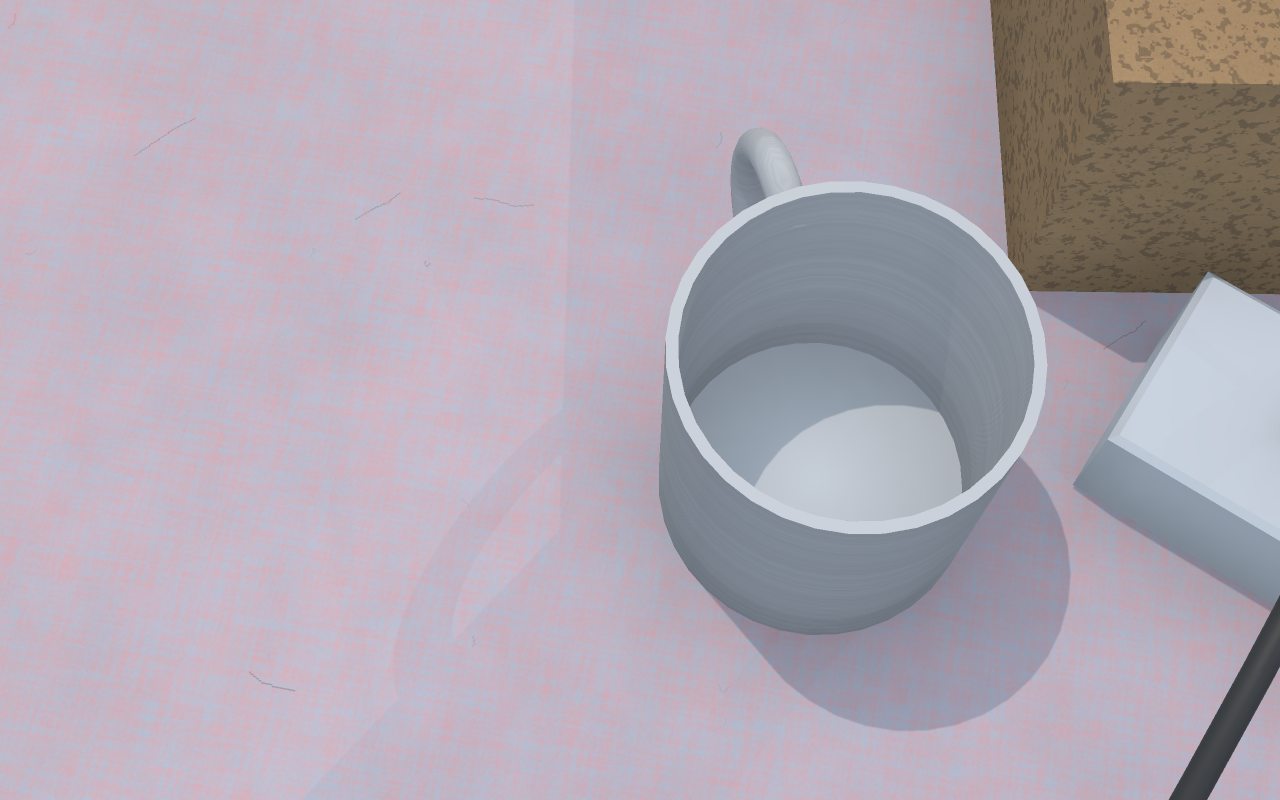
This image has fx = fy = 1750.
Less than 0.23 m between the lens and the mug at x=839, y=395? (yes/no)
No.
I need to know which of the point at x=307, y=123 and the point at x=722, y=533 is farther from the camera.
The point at x=307, y=123.
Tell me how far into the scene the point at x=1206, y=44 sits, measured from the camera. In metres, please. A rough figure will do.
0.56 m.
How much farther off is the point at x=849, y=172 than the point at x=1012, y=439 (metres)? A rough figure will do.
0.13 m.
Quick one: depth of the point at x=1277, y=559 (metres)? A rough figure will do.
0.47 m.
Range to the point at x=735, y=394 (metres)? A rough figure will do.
0.51 m.
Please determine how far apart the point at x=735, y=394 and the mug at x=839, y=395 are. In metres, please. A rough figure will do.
0.03 m.
